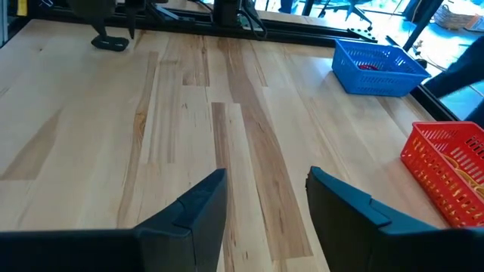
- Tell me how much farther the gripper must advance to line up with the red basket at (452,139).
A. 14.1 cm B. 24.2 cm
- B.
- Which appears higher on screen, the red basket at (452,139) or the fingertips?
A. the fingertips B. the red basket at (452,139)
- B.
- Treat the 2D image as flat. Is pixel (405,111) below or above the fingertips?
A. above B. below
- A.
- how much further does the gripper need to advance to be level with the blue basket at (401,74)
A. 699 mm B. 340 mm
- B.
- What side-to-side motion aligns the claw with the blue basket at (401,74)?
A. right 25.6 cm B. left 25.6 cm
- A.
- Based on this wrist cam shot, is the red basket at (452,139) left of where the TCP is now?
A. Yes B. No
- B.
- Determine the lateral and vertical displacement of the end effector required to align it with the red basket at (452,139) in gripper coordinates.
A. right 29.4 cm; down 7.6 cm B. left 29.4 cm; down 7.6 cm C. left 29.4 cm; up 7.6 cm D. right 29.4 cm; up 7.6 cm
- A.
